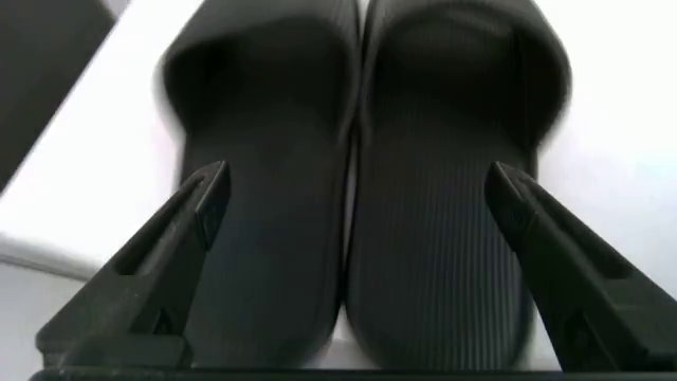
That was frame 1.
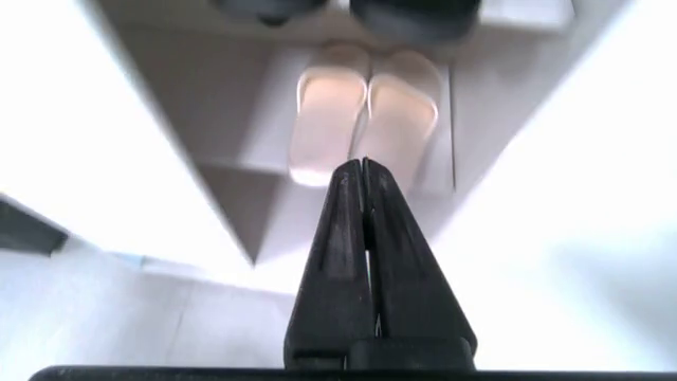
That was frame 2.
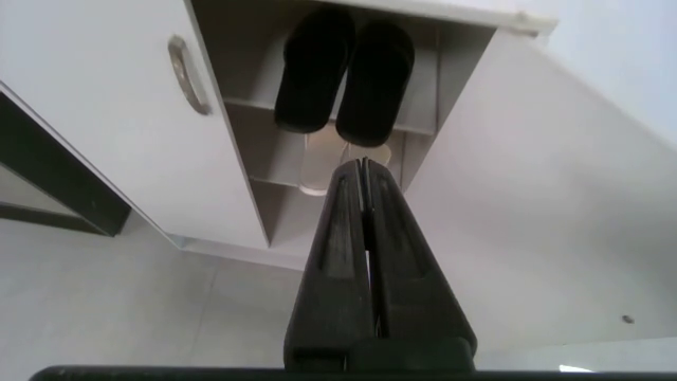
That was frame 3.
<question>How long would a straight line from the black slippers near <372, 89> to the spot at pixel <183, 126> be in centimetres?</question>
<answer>About 24.9 centimeters</answer>
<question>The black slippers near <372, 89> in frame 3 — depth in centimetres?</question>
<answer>About 43.4 centimeters</answer>
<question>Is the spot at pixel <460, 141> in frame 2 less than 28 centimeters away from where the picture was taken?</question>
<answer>No</answer>
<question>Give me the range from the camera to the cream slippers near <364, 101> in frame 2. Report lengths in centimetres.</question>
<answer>About 41.1 centimeters</answer>
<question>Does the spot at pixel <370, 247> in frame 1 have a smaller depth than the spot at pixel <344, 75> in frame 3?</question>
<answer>Yes</answer>
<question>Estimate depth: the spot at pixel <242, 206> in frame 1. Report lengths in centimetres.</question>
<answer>About 16.4 centimeters</answer>
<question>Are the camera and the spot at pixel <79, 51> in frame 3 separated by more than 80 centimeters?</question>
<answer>No</answer>
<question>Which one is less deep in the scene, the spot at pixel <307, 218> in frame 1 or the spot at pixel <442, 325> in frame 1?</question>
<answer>The spot at pixel <442, 325> in frame 1</answer>
